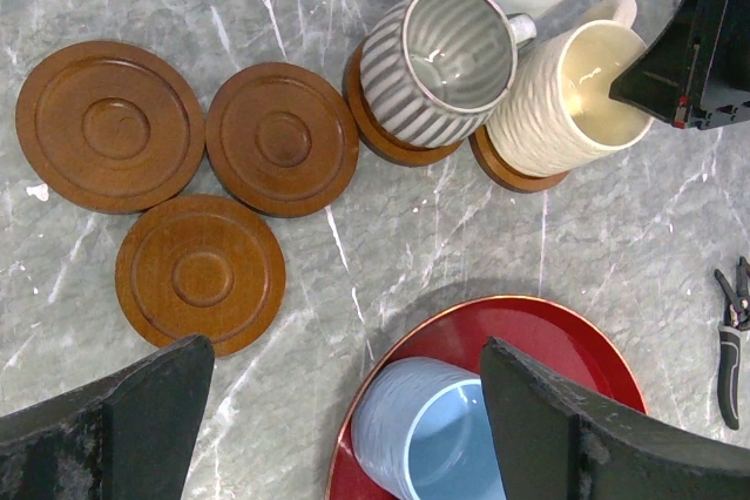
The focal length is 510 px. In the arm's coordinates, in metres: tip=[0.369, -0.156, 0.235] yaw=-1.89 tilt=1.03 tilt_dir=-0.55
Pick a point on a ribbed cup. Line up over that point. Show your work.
Ribbed cup: at (439, 63)
Spot straight below the gripper: (246, 338)
Offset right in the picture: about 0.129 m
Offset up in the picture: about 0.205 m
Picture right, in the arm's axes = (cos(yaw), sin(yaw)) = (cos(-1.89), sin(-1.89)) = (-0.314, -0.949)
Picture up, in the arm's axes = (-sin(yaw), cos(yaw)) = (0.949, -0.314)
Move = offset right * picture right + offset up * picture up = 0.129 * (-0.314, -0.949) + 0.205 * (0.949, -0.314) = (0.154, -0.187) m
New position = tip + move = (0.369, -0.156) + (0.154, -0.187) = (0.523, -0.343) m
Distance to move = sqrt(0.154^2 + (-0.187)^2) = 0.242 m
Lined up before the move (within 0.02 m)? 0.242 >= 0.02, so no
